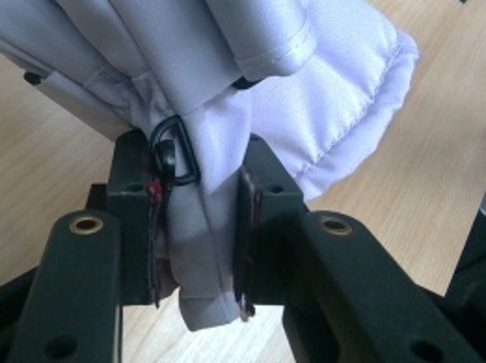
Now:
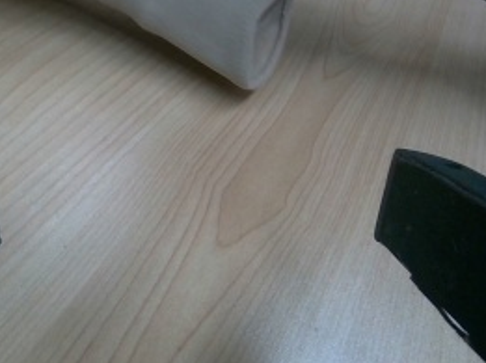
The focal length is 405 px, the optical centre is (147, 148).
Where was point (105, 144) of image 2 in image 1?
hidden
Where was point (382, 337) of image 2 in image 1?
hidden
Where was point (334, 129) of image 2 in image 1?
hidden
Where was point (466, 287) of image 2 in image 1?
on the gripper
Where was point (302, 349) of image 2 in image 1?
hidden
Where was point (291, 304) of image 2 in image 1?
hidden
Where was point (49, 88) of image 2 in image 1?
hidden
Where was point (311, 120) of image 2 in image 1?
hidden
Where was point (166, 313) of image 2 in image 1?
hidden
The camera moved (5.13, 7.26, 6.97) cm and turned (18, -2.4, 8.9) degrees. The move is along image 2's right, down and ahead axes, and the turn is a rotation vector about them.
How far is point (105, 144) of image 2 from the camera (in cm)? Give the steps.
Same point in image 1: hidden, so can't triangulate
Estimated depth ≈ 16.8 cm
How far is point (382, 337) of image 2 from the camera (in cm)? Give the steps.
Same point in image 1: hidden, so can't triangulate
Estimated depth ≈ 12.4 cm
